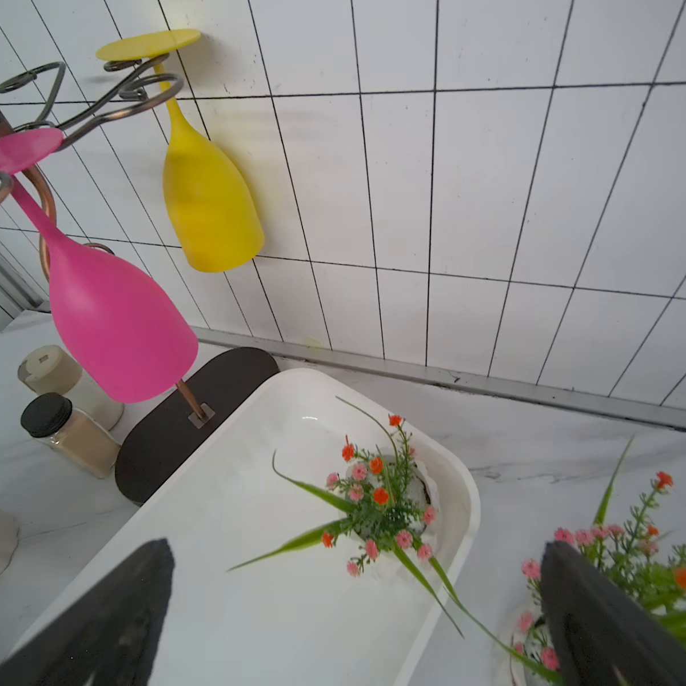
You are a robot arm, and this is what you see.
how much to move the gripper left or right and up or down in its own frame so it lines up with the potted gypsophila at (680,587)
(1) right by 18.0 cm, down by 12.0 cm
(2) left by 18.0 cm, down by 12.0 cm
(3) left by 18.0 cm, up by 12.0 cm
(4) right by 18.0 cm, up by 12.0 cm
1
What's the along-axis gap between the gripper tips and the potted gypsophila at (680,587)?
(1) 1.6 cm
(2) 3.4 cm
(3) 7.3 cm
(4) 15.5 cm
3
